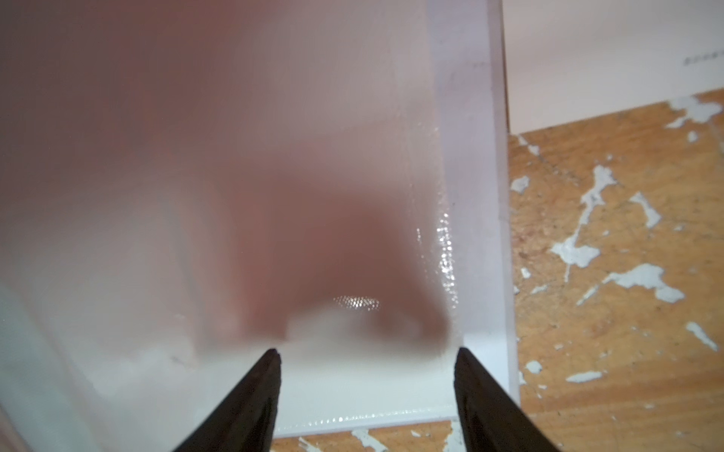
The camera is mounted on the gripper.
Operator: I need to know which is nearer the camera, the spot at pixel 194,38 or the spot at pixel 140,346.
Robot: the spot at pixel 194,38
Operator: Is the separation between the spot at pixel 638,92 and the camera under 6 inches?
Robot: Yes
Operator: what is distance of the spot at pixel 439,407 to the camera
Robot: Looks like 4.8 inches.
Operator: I want to know how far the spot at pixel 186,100 is from the camera.
Robot: About 3.4 inches.
Operator: Looking at this photo, what's the depth of the spot at pixel 205,401?
Robot: Roughly 4.9 inches from the viewpoint.
Operator: Is distance camera to the spot at pixel 589,183 smaller than 8 inches?
Robot: Yes
Operator: Any idea how far the spot at pixel 186,100 is from the spot at pixel 439,407?
Robot: I get 6.3 inches.
Operator: What is the distance between the spot at pixel 205,401 and the spot at pixel 140,346, measured point to point?
Robot: Looks like 1.5 inches.
